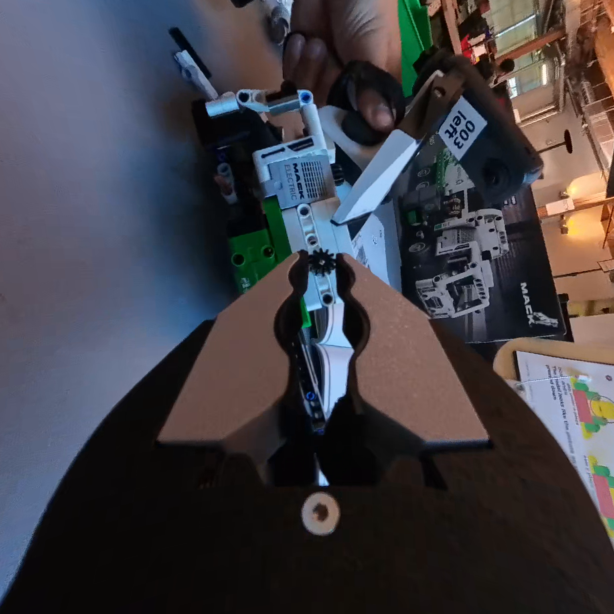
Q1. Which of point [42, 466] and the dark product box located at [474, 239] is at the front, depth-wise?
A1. Point [42, 466].

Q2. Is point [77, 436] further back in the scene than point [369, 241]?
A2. No.

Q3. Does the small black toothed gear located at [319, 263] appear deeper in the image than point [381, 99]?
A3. No.

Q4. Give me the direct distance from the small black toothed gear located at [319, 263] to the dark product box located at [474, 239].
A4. 38.0 centimetres.

